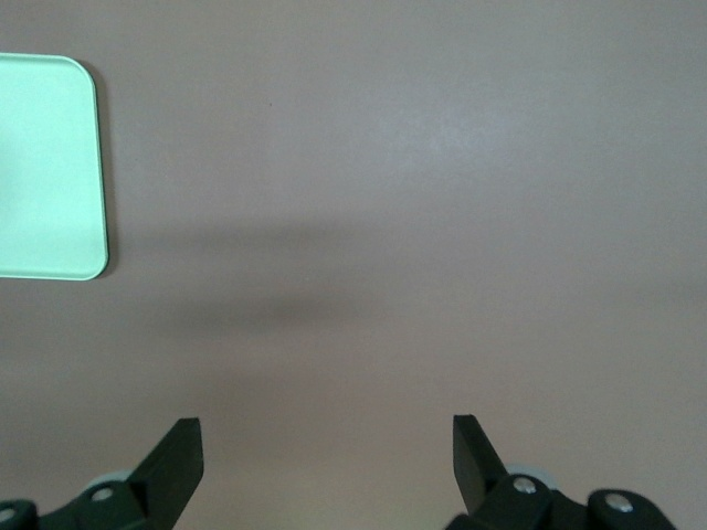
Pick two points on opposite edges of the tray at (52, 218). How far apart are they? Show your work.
Physical size ≈ 26.8 cm
Edges: (54, 56), (54, 278)
Apparent size = 278 - 56 = 222 px
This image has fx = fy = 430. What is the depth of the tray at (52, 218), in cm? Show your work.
Distance from the camera = focal length · physical size / apparent size = 430 · 26.8 / 222 = 51.9 cm
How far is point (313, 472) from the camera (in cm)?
61.0
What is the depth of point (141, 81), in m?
0.498
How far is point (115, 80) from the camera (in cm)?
49.8
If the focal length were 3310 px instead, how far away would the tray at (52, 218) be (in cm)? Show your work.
Distance from the camera = focal length · physical size / apparent size = 3310 · 26.8 / 222 = 399.6 cm
